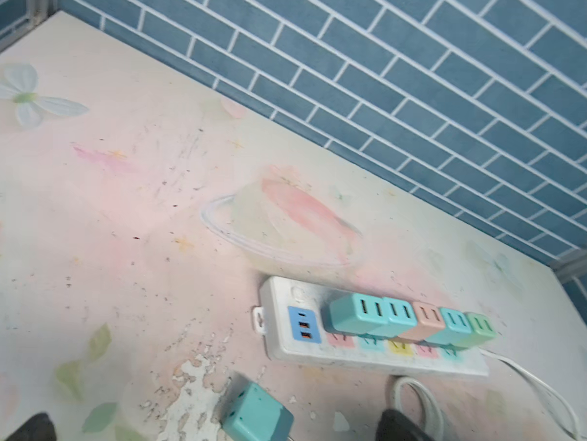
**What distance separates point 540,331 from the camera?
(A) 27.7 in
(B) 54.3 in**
(A)

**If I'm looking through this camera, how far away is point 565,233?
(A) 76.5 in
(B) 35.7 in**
(B)

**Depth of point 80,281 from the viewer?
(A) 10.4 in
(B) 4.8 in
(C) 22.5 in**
(A)

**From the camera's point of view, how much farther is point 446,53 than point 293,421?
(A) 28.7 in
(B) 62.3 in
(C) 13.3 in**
(C)

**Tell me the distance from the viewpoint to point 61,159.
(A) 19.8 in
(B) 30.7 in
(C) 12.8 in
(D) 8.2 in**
(C)

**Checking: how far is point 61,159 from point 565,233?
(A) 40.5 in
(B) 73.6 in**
(A)

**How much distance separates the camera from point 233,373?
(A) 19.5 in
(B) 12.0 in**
(B)

